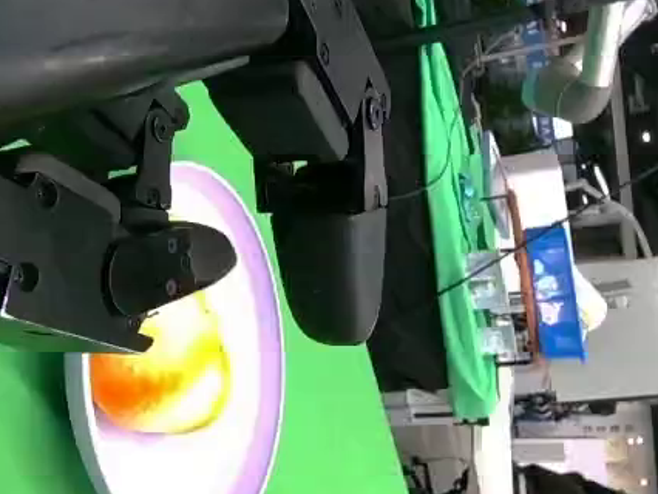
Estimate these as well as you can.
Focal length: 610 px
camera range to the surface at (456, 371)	1.029 m
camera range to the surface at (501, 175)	1.989 m
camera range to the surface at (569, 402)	1.318 m
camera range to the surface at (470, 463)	1.167 m
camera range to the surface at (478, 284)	1.021 m
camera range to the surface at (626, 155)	5.391 m
